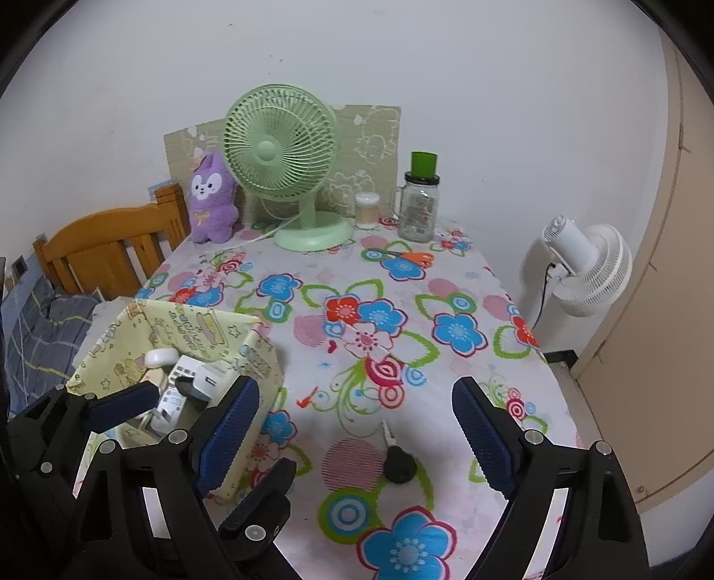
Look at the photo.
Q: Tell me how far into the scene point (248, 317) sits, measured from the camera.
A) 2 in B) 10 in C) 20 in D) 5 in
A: B
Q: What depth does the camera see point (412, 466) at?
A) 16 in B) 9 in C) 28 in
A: B
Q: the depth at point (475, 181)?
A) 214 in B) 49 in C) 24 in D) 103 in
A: C
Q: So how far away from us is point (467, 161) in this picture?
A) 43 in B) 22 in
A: B
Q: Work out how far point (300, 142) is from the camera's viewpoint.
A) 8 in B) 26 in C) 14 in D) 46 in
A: C
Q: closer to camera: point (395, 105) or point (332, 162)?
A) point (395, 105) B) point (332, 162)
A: B
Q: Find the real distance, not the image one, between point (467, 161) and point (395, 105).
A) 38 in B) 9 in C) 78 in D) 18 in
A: B
